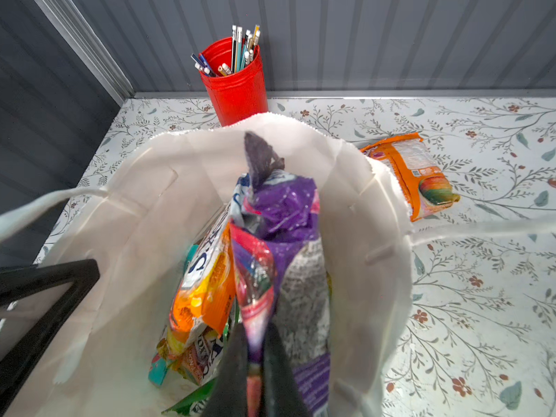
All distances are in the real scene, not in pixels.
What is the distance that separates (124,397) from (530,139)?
0.65m

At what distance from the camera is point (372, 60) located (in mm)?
488

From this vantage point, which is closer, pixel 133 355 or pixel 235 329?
pixel 235 329

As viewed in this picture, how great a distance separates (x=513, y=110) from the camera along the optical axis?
18.00 inches

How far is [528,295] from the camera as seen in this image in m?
0.34

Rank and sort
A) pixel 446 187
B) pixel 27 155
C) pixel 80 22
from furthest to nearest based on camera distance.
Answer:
pixel 80 22 → pixel 27 155 → pixel 446 187

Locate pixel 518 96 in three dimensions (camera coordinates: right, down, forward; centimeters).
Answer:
(43.6, -19.2, 46.8)

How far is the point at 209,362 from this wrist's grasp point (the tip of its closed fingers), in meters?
0.16

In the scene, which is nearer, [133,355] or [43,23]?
[133,355]

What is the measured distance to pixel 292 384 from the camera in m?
0.07

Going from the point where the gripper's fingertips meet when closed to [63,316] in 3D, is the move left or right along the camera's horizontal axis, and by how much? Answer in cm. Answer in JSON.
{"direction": "left", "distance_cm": 11.9}

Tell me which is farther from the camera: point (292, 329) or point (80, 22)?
point (80, 22)

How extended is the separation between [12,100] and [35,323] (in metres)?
0.53

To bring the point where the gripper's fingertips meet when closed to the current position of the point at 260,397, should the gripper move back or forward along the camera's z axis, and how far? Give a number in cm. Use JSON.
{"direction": "back", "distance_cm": 2.0}

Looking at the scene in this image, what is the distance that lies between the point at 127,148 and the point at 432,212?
2.058 feet

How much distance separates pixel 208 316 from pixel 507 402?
0.37 metres

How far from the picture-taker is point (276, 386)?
2.53 inches

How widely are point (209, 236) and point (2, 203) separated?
0.53 meters

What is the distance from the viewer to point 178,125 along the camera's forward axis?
1.771ft

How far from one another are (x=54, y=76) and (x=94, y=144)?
6.20 inches

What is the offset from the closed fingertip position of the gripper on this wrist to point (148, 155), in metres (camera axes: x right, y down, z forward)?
(-0.077, -0.082, 0.054)

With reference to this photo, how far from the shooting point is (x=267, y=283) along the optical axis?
0.08 m

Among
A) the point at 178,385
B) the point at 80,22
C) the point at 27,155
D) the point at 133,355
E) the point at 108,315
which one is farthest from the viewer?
the point at 80,22

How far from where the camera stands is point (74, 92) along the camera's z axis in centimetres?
51.1

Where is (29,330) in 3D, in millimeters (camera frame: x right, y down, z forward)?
(-140, 64, 119)

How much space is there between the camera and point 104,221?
0.480 feet

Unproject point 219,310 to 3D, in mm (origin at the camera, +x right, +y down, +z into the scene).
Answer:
(-36, 57, 138)
